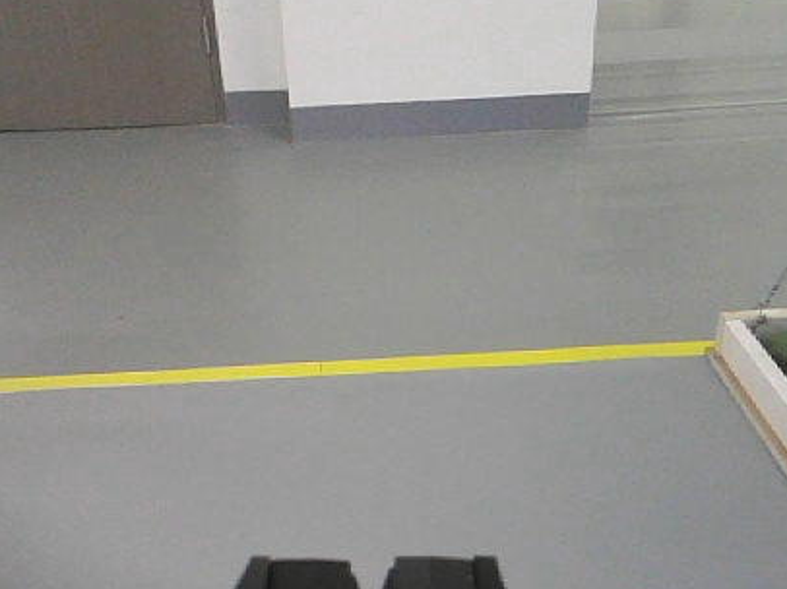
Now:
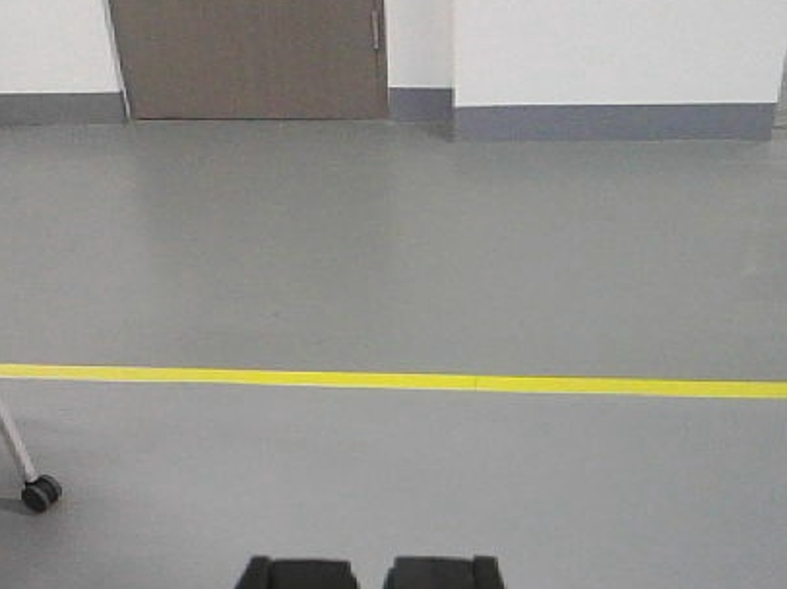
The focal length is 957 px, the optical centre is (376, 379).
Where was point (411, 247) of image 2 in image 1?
[254, 244]
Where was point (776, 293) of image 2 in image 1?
[594, 266]
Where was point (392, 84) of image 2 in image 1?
[227, 88]
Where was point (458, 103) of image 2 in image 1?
[293, 104]
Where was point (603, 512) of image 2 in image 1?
[442, 476]
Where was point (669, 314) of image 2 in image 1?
[499, 292]
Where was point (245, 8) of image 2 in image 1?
[71, 17]
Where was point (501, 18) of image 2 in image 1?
[327, 20]
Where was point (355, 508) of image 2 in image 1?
[207, 496]
